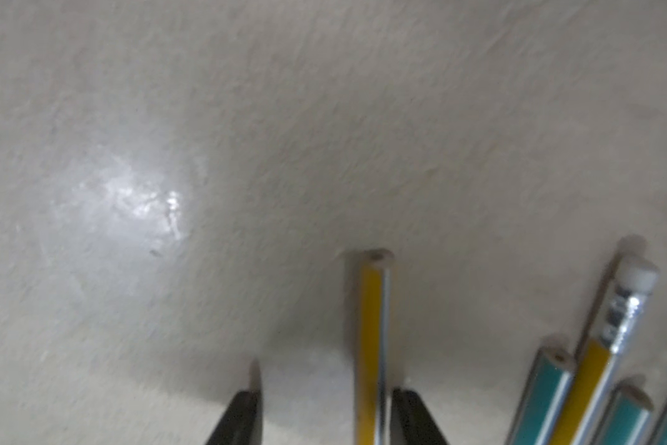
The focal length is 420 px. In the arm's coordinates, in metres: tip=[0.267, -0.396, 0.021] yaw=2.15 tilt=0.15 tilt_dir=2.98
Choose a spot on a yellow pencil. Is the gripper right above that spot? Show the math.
Yellow pencil: at (376, 267)
Where the gripper would land: (332, 405)
Offset right in the picture ≈ 0.009 m
Offset up in the picture ≈ 0.035 m
Picture right, in the arm's axes = (cos(yaw), sin(yaw)) = (cos(2.15), sin(2.15)) = (-0.547, 0.837)
Picture up, in the arm's axes = (-sin(yaw), cos(yaw)) = (-0.837, -0.547)
Move = offset right × picture right + offset up × picture up = 0.009 × (-0.547, 0.837) + 0.035 × (-0.837, -0.547) = (-0.034, -0.012) m
Goal = tip + move = (0.267, -0.396) + (-0.034, -0.012) = (0.233, -0.408) m
Length of the move = √((-0.034)² + (-0.012)²) = 0.036 m
Lined up (within 0.02 m)? 0.036 ≥ 0.02, so no
